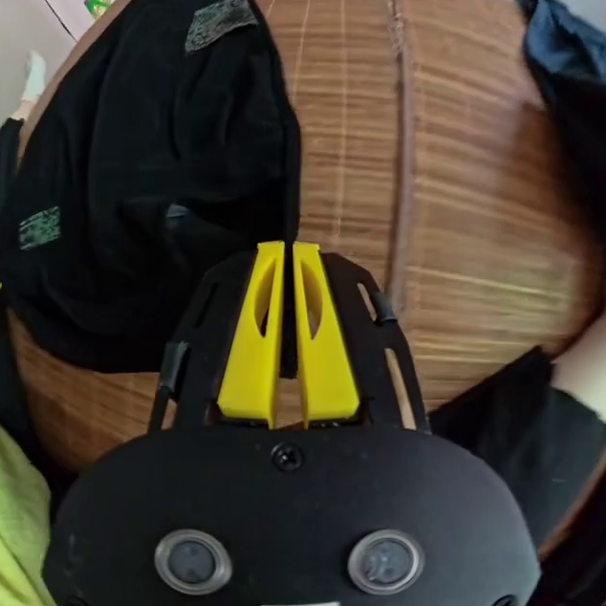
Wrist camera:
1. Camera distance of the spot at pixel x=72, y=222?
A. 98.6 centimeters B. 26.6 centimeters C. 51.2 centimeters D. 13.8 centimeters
B
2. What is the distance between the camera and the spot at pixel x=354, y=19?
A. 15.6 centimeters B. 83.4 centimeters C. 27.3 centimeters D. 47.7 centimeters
C
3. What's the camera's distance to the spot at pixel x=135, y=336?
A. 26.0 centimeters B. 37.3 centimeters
A
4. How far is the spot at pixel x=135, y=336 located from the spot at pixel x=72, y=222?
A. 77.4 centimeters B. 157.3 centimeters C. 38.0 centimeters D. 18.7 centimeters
D
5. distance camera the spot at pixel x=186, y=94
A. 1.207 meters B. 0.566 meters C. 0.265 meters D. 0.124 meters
C
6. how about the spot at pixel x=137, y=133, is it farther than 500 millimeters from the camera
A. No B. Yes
A
